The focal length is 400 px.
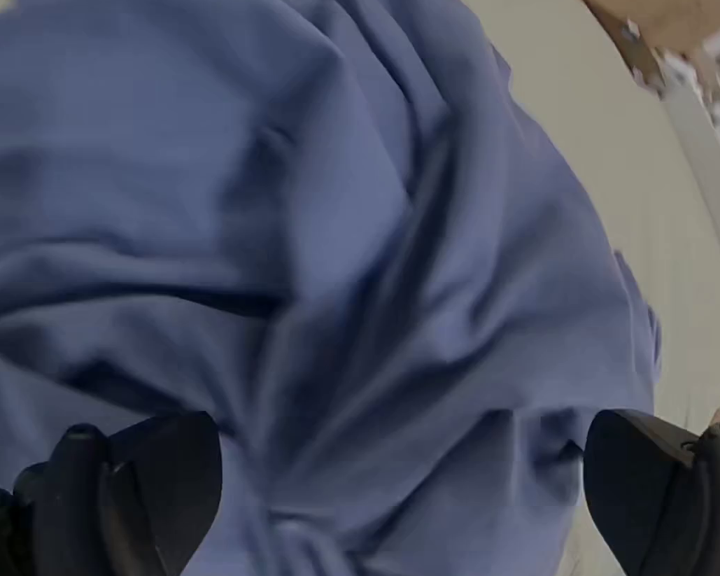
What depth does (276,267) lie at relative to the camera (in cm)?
13.0

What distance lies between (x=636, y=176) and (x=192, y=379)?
0.41m

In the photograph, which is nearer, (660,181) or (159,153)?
(159,153)

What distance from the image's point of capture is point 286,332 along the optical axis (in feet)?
0.41

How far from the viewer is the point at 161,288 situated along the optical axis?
0.12 metres

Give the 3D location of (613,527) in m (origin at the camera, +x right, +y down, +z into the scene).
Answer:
(0.056, 0.058, 0.069)

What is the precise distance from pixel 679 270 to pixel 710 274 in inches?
5.36

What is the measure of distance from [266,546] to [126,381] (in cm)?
6.9

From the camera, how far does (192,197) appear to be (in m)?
0.13

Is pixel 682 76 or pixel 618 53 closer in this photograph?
pixel 618 53

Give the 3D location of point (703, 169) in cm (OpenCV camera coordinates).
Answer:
(53.4, -17.1, 44.4)

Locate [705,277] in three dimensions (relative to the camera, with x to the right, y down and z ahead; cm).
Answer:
(42.8, 0.1, 37.2)

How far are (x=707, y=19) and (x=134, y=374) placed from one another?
1024 mm

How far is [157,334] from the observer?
116mm

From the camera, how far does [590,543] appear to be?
7.60 inches

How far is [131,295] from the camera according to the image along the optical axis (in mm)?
116

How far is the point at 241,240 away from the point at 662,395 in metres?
0.33

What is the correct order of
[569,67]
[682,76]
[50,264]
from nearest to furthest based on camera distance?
[50,264], [569,67], [682,76]

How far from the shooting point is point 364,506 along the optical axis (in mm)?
122

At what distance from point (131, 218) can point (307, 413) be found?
87mm

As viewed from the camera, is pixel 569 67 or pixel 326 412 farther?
pixel 569 67

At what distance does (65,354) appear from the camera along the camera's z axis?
10.1 centimetres

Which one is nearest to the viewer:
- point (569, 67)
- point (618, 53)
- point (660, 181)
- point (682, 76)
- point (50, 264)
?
point (50, 264)
